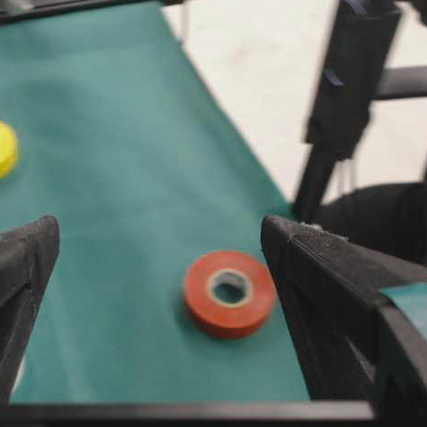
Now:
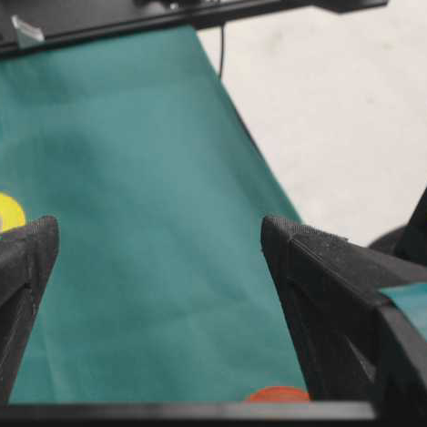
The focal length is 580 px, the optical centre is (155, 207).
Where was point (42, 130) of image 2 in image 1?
[30, 78]
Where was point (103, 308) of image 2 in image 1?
[85, 207]
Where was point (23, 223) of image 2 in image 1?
[16, 142]
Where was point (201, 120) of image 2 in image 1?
[168, 72]
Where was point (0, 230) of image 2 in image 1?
out of view
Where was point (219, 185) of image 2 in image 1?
[184, 119]
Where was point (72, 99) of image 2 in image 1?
[56, 56]
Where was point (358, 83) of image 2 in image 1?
hidden
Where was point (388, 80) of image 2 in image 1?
hidden
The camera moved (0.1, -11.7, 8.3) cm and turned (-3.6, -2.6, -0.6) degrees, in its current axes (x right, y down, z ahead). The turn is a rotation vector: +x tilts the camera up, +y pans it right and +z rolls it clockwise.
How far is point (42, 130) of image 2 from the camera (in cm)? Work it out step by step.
In image 1: (30, 78)
Lens distortion: small
Corrected for the turn = (30, 78) rotated by (3.6, 2.6, 0.6) degrees = (57, 39)
Disparity in y = 39 - 130 = -91 px
Pixels from centre = 39 - 207 = -168 px
Depth = (focal length * move down - pixels from centre * move ahead) / disparity = (580 * (-11.7) - (-168) * 8.3) / (-91) = (-6786 - (-1394.4)) / (-91) = -5391.6 / (-91) = 59.2 cm
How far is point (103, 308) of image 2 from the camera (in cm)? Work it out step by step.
In image 1: (85, 207)
Lens distortion: small
Corrected for the turn = (85, 207) rotated by (3.6, 2.6, 0.6) degrees = (112, 170)
Disparity in y = 170 - 308 = -138 px
Pixels from centre = 170 - 207 = -37 px
Depth = (focal length * move down - pixels from centre * move ahead) / disparity = (580 * (-11.7) - (-37) * 8.3) / (-138) = (-6786 - (-307.1)) / (-138) = -6478.9 / (-138) = 46.9 cm
